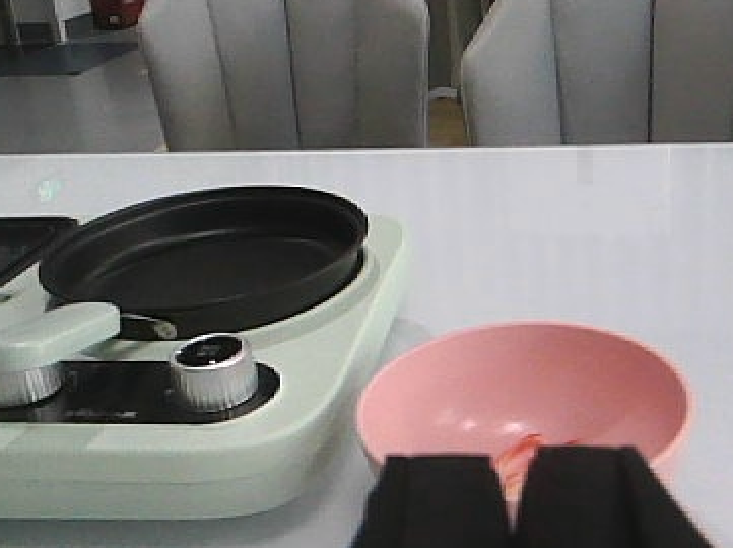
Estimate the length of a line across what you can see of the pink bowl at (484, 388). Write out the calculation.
Actual span ≈ 12.9 cm
Edges: (358, 412), (691, 412)
Span in pixels = 691 - 358 = 333 px
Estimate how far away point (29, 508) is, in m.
0.399
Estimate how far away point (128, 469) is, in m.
0.384
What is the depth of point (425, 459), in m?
0.113
